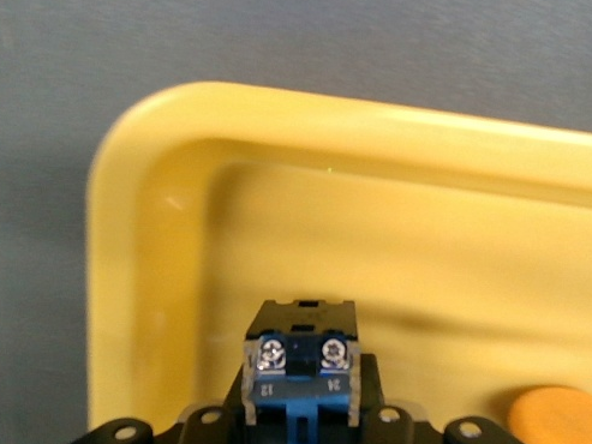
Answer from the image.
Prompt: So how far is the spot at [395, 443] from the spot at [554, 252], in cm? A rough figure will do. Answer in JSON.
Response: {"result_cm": 9}

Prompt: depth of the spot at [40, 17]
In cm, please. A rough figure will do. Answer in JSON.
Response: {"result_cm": 16}

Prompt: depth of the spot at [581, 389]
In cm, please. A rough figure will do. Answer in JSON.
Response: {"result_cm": 16}

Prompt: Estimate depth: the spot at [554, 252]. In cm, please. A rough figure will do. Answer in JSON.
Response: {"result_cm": 15}

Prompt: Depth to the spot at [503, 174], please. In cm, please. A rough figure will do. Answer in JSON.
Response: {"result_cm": 13}

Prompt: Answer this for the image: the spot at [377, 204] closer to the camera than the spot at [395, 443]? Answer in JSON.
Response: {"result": false}

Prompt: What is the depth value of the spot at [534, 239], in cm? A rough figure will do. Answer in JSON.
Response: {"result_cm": 15}

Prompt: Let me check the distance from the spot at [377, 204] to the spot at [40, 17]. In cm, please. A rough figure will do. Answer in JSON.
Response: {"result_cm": 13}

